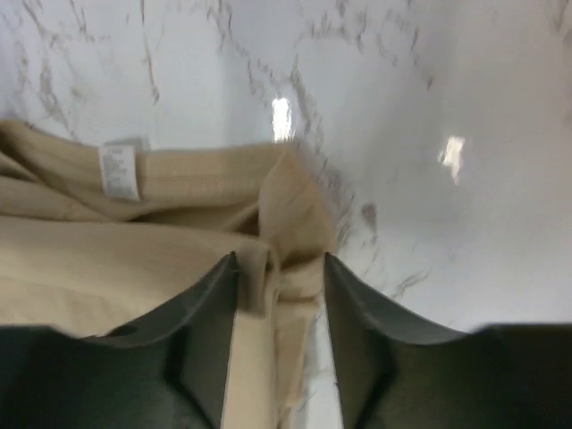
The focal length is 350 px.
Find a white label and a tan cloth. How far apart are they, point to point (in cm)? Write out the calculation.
White label: at (116, 156), depth ~ 19.1 cm
Tan cloth: at (90, 261), depth ~ 16.8 cm
Offset in the image plane ~ 5.5 cm
Depth offset = 19.1 - 16.8 = 2.3 cm
Total distance = sqrt(offset in the image plane**2 + depth offset**2) = sqrt(5.5**2 + 2.3**2) = 6.0 cm
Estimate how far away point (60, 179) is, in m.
0.21
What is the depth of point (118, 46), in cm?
17.2
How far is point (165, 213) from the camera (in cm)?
19.3
